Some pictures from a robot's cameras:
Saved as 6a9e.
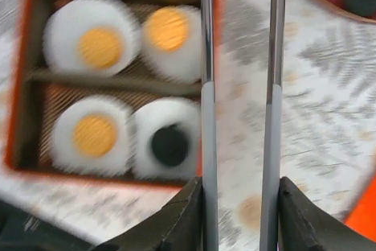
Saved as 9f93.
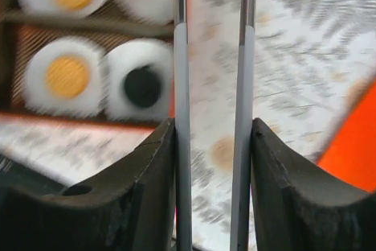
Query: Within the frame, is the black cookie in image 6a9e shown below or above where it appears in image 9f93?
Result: below
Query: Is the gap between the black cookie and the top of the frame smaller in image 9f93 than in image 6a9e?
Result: yes
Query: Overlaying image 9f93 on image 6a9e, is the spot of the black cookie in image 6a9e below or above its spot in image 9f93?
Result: below
